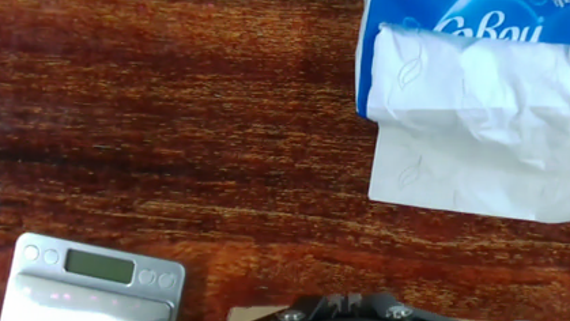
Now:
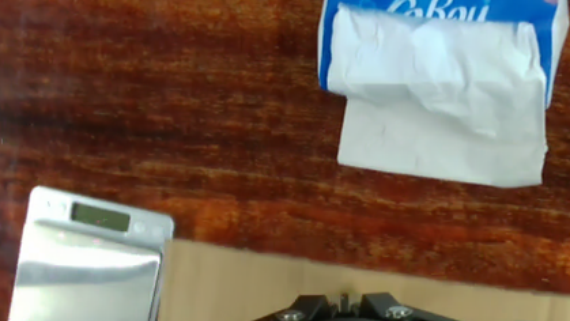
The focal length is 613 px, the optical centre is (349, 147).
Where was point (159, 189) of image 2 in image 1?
[167, 233]
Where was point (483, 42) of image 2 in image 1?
[537, 64]
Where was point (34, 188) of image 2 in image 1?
[21, 233]
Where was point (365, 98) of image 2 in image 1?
[405, 126]
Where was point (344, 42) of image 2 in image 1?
[386, 64]
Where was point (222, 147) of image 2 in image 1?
[239, 183]
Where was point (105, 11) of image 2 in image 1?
[109, 34]
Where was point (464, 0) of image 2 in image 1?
[516, 20]
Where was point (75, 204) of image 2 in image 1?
[69, 252]
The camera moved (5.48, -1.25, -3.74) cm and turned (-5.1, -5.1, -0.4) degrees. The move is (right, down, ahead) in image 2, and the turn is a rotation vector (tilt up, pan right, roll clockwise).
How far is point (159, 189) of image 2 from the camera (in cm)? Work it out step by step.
In image 1: (167, 233)
Lens distortion: small
Without the rotation = (167, 233) rotated by (5.1, 5.1, 0.4) degrees = (226, 176)
Parallax in x = 226 - 159 = 67 px
Pixels from centre = 226 - 349 = -123 px
Depth = (focal length × move right - pixels from centre × move ahead) / parallax = (613 × 5.48 - (-123) × (-3.74)) / 67 = (3359.24 - 460.02) / 67 = 2899.22 / 67 = 43.3 cm
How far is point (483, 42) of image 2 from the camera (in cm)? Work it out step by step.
In image 1: (537, 64)
Lens distortion: small
Without the rotation = (537, 64) rotated by (5.1, 5.1, 0.4) degrees = (603, 5)
Parallax in x = 603 - 483 = 120 px
Pixels from centre = 603 - 349 = 254 px
Depth = (focal length × move right - pixels from centre × move ahead) / parallax = (613 × 5.48 - 254 × (-3.74)) / 120 = (3359.24 - (-949.96)) / 120 = 4309.2 / 120 = 35.9 cm
